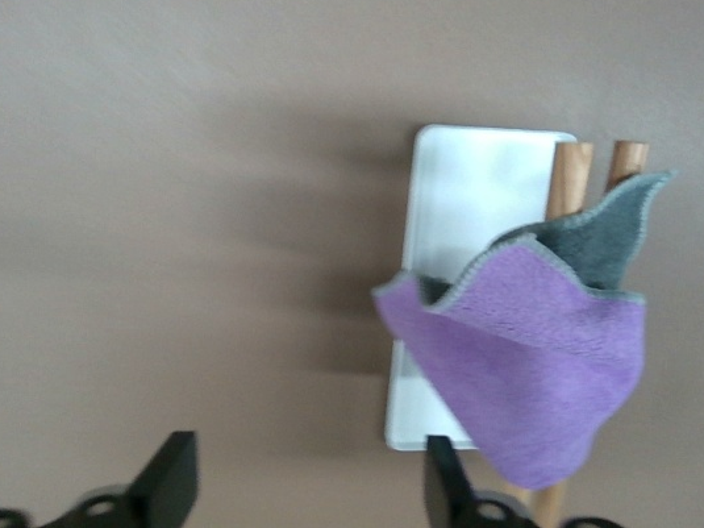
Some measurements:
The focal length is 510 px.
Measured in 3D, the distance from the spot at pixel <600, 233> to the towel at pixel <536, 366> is 6.8 cm.
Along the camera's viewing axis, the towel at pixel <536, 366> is 22.7 cm out.
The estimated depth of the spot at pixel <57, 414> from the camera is 35.5 cm.
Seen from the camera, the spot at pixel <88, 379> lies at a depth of 35.1 cm.
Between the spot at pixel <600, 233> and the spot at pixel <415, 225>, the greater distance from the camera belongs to the spot at pixel <415, 225>.
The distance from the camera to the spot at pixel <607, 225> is 23.6 cm.
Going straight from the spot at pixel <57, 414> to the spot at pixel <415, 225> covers 28.6 cm.
